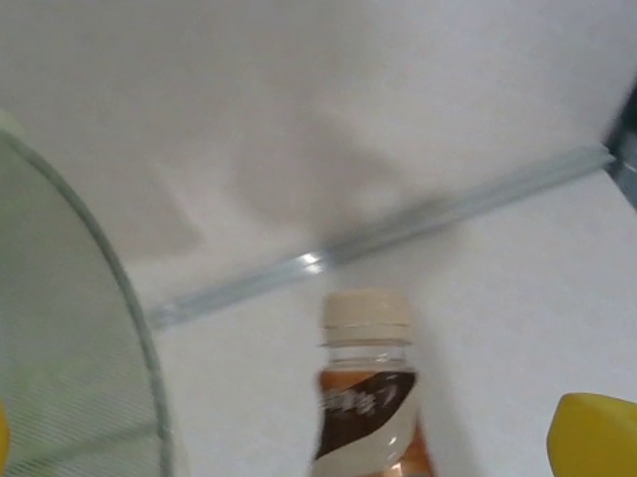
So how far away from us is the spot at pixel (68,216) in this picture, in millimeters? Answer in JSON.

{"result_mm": 363}

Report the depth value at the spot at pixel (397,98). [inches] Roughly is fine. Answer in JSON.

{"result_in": 27}

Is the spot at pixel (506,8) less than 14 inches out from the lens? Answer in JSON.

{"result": false}

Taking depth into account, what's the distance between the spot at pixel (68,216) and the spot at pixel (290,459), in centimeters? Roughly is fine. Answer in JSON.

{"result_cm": 58}

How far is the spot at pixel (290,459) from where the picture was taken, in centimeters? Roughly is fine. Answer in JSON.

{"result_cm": 80}

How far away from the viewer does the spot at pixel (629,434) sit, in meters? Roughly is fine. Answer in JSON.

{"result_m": 0.08}

